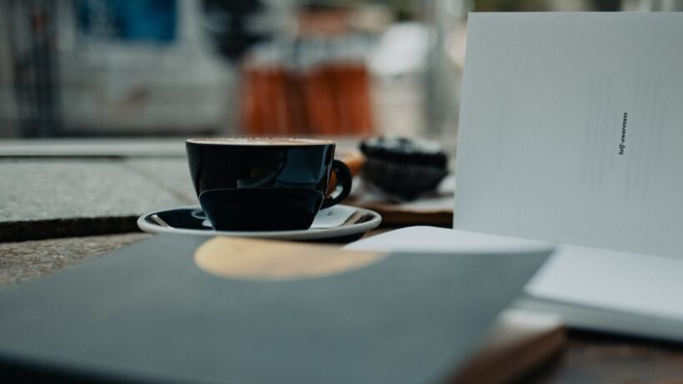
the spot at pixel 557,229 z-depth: 65.8 cm
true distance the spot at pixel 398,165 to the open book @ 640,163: 27.1 cm
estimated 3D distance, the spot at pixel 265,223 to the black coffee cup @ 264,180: 2.7 cm
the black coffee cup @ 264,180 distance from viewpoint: 65.9 cm
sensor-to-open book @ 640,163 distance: 62.7 cm
